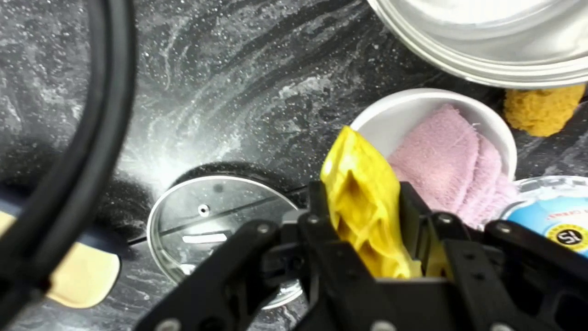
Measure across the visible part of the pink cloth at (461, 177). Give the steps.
Actual size ≈ 8.3 cm
Opposite edges: (412, 129), (499, 214)
Apparent size = sqrt((499 - 412)^2 + (214 - 129)^2) = 122 px
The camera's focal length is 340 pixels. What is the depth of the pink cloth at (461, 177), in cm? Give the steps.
Distance from the camera = focal length * actual size / apparent size = 340 * 8.3 / 122 = 23.1 cm
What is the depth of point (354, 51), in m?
0.240
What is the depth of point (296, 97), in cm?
26.1
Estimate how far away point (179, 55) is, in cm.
25.3
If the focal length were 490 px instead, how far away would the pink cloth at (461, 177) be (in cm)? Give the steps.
Distance from the camera = focal length * actual size / apparent size = 490 * 8.3 / 122 = 33.3 cm
